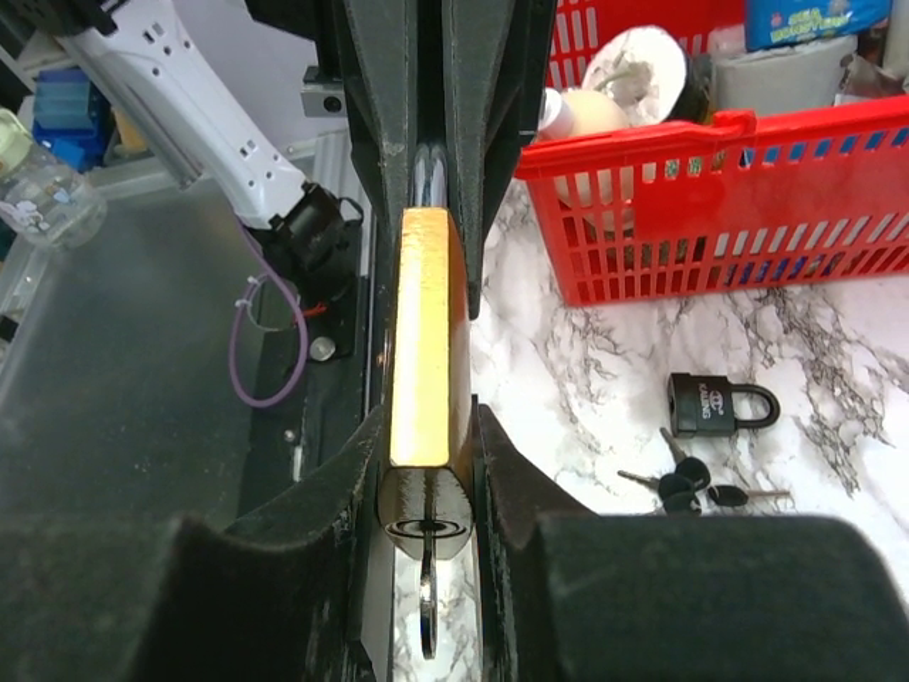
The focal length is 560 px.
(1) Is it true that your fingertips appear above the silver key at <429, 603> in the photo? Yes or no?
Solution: Yes
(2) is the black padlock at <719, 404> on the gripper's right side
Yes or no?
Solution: Yes
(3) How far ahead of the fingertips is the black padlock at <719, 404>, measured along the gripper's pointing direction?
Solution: 7.1 in
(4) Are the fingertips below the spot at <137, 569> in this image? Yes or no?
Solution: No
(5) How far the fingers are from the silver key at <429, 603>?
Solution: 2.0 in
